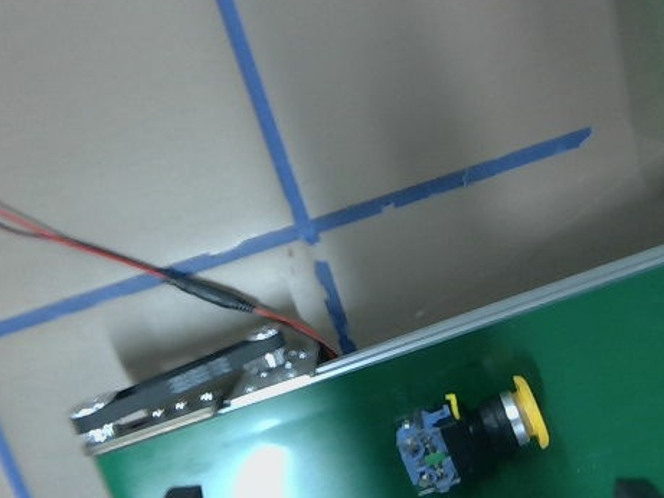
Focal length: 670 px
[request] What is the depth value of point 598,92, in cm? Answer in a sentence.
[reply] The z-distance from the camera to point 598,92 is 43 centimetres.
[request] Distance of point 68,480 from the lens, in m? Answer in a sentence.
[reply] In camera coordinates, point 68,480 has a depth of 0.48 metres.
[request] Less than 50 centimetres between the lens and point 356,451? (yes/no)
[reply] Yes
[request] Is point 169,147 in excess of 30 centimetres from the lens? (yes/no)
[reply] Yes
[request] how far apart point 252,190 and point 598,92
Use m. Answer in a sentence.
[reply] The direct distance between point 252,190 and point 598,92 works out to 0.23 metres.
